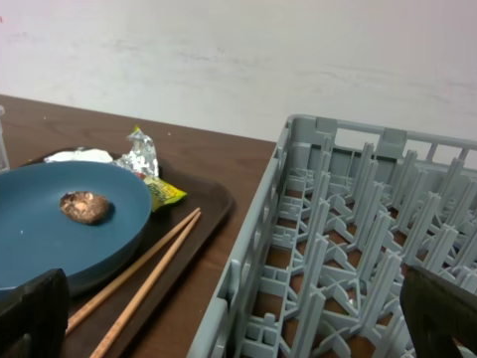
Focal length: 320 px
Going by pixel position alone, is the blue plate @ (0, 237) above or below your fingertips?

above

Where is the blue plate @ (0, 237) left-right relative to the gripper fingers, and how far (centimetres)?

left 25.0

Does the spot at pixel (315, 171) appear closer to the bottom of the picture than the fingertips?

no

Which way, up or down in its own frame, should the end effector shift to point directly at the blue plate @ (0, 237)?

down

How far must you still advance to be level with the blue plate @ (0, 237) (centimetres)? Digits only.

20.5

